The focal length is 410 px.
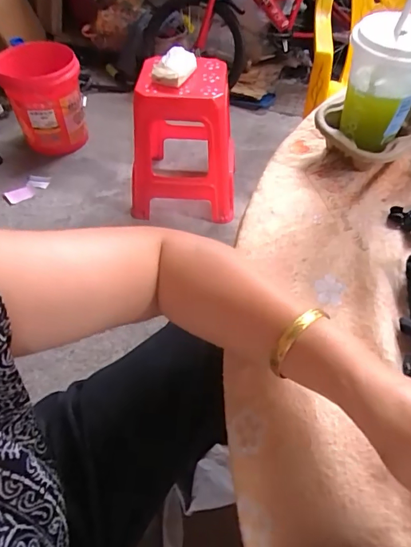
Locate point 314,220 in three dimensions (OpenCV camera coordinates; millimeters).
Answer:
(114, -55, 422)

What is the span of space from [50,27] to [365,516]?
2.044m

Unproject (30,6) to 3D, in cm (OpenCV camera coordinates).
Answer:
(-72.1, -110.5, 163.1)

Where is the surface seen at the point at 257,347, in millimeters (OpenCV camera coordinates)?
(38, 54, 305)

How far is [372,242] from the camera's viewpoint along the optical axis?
0.394m

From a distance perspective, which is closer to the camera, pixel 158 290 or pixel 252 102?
pixel 158 290

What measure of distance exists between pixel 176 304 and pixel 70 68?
1.367 meters

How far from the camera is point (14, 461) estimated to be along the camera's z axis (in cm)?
26.6

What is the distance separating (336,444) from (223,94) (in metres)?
1.098

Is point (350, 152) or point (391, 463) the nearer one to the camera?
point (391, 463)

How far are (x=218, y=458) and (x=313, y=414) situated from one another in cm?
26.5

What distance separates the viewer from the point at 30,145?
160.4 centimetres

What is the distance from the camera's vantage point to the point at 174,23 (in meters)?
1.727

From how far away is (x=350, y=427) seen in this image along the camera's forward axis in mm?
301

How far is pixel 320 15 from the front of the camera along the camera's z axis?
1.274 m

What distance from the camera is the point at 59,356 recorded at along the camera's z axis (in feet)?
3.785

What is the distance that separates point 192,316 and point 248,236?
0.119m

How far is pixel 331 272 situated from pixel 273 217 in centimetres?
8.7

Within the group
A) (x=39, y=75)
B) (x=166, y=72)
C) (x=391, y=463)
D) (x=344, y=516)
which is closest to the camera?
(x=391, y=463)

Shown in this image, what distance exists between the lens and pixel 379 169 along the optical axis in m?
0.459

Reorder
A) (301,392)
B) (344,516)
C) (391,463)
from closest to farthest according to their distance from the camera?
(391,463)
(344,516)
(301,392)

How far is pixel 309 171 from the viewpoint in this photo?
470 mm

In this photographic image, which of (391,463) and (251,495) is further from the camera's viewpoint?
(251,495)
